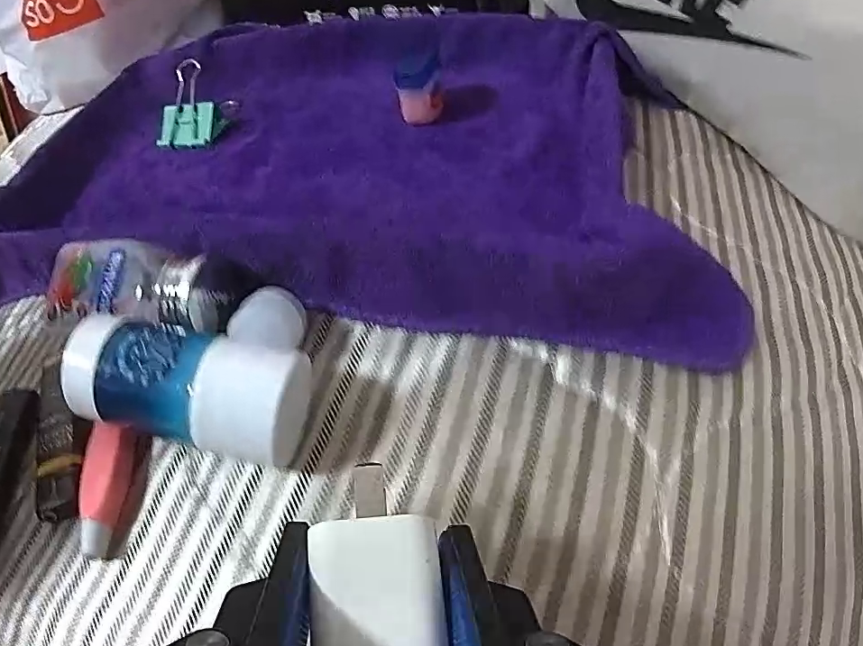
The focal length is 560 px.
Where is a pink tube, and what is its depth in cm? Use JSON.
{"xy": [108, 490], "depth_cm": 16.4}
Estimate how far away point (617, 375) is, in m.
0.164
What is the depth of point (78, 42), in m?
0.331
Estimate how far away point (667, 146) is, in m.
0.225
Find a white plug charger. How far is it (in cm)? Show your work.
Position in the image: (377, 593)
Opposite edges: (310, 574), (439, 567)
Apparent size = sqrt((439 - 310)^2 + (574 - 567)^2) = 129 px
Physical size ≈ 2.4 cm
Distance = focal length * physical size / apparent size = 560 * 2.4 / 129 = 10.4 cm
